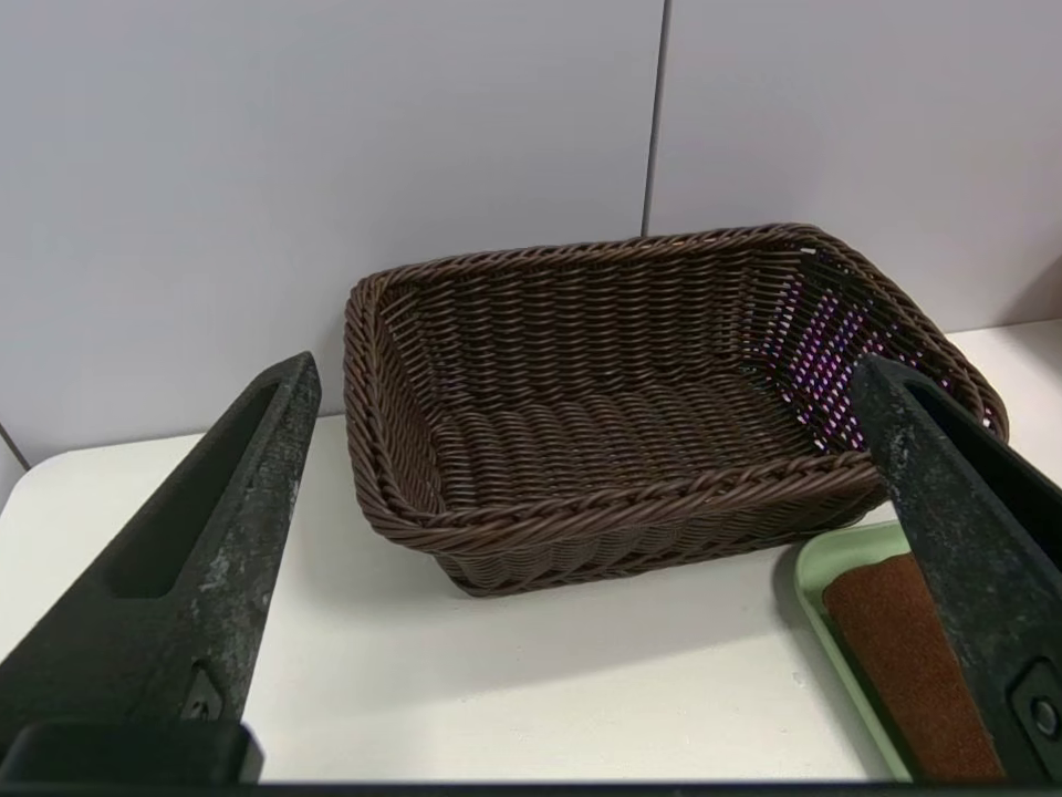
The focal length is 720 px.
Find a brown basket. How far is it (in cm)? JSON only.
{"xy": [637, 410], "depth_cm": 46.0}
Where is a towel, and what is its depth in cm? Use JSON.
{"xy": [908, 663], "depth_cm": 29.3}
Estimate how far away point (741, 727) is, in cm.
31.7
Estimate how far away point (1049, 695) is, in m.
0.074
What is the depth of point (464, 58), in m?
0.351
